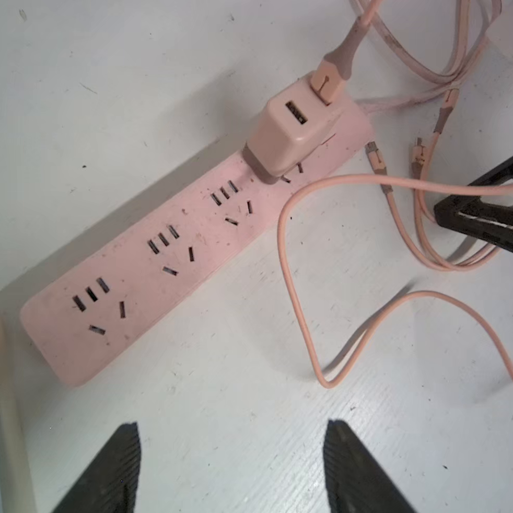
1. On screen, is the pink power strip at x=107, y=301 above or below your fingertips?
above
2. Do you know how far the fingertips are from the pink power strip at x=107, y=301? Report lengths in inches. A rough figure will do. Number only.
4
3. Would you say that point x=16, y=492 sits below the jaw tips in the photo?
yes
